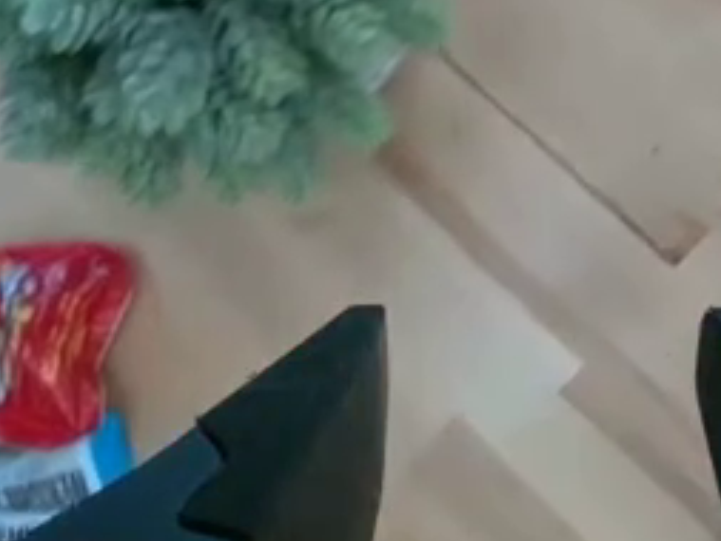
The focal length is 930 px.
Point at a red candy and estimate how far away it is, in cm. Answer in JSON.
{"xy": [49, 289], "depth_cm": 34.3}
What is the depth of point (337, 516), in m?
0.078
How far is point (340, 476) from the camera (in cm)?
7.8
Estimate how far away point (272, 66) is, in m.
0.223
